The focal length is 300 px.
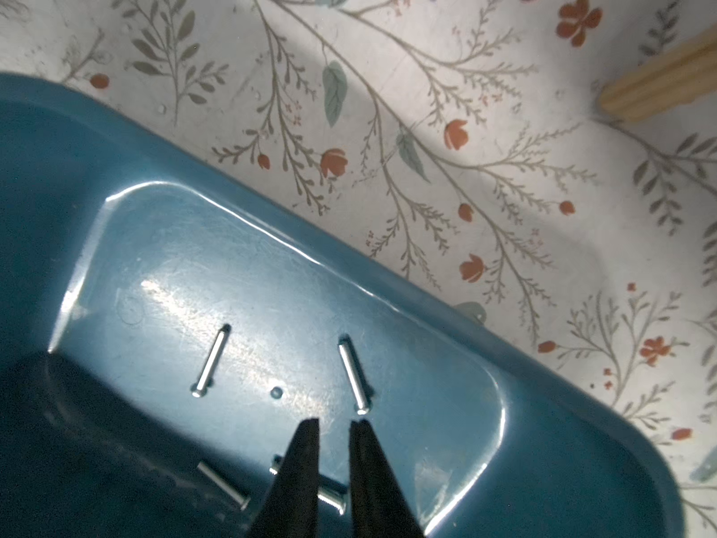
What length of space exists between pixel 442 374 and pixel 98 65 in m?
0.201

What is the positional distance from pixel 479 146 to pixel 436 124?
0.068ft

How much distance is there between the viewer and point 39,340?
0.133 m

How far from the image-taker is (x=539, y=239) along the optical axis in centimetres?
14.2

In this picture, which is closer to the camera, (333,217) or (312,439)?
(312,439)

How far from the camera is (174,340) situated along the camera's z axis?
141 millimetres

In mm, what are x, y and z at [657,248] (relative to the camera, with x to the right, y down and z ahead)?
(134, -9, 145)

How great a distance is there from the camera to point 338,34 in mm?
122

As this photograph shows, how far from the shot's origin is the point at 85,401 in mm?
144

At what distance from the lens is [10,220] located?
103mm

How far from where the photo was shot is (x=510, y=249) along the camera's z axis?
14.2 centimetres

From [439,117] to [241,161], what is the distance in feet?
0.287

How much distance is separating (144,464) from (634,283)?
0.253 m

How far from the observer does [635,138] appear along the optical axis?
135 mm

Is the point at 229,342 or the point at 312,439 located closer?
the point at 312,439

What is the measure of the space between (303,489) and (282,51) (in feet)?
0.465

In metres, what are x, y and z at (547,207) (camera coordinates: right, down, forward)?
(0.083, -0.026, 0.139)

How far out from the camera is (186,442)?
0.151 m

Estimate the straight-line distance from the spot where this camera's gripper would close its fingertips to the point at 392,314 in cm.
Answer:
6.1

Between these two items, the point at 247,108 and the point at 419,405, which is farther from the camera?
the point at 419,405

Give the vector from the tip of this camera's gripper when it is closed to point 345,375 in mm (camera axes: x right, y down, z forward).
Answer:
(-1, 0, 54)

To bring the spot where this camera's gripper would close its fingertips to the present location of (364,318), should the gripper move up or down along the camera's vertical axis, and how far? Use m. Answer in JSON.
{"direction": "up", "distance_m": 0.027}

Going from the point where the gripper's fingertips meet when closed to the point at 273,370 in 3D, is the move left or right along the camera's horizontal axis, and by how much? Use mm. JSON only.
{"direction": "left", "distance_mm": 37}

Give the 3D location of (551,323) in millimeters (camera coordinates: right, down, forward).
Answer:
(91, 24, 150)

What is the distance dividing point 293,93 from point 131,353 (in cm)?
13.7
